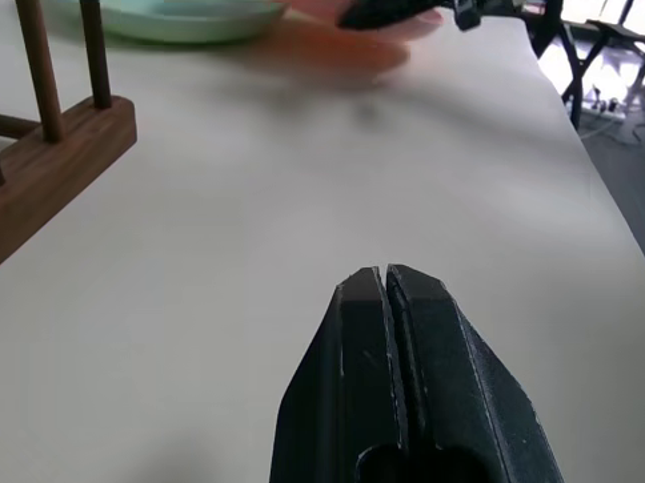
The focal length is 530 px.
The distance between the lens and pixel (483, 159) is three hundred one millimetres.
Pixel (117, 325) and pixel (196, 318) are twenty-five millimetres apart.
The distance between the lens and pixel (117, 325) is one hundred sixty-nine millimetres.
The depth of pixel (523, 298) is two hundred seven millimetres.
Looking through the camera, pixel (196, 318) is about one hundred seventy-five millimetres away.
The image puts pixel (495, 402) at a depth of sixty-five millimetres.
